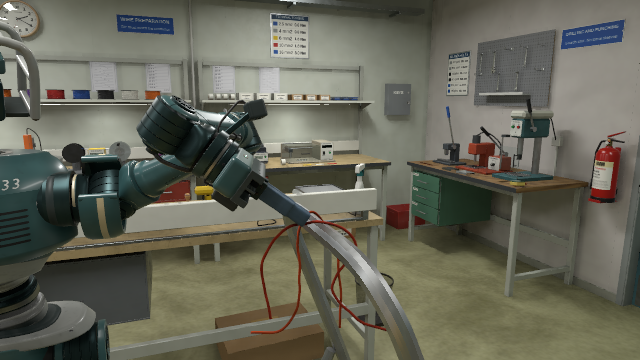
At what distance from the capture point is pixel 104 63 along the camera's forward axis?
12.622 feet

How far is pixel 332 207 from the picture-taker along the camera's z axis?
6.884ft

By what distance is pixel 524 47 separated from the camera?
3652 mm

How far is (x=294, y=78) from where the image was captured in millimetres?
4505

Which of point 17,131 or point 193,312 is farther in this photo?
point 17,131

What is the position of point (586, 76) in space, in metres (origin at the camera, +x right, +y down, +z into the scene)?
(2.039, -0.792, 3.208)

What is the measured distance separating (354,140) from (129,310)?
3374 millimetres

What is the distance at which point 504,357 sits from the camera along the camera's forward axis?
2432 millimetres

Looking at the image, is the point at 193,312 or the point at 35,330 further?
the point at 193,312

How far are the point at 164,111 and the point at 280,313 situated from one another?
2287mm

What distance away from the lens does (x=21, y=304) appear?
35.79 inches

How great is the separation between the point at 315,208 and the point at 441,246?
261.6cm

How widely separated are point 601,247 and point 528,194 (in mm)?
762

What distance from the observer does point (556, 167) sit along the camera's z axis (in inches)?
137.87

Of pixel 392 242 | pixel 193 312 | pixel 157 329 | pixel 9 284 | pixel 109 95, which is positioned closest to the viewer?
pixel 9 284

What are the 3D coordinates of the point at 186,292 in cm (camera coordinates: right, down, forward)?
(-103.0, 86.8, 323.7)

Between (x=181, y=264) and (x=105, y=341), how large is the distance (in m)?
2.903

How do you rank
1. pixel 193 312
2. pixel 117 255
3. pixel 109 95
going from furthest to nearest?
pixel 109 95
pixel 193 312
pixel 117 255

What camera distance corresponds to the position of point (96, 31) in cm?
379.4

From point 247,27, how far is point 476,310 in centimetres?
333.4

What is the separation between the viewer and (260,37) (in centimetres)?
430.7

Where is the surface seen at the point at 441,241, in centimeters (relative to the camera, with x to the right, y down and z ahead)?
(128.8, 65.2, 444.5)

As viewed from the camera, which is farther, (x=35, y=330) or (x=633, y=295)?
(x=633, y=295)
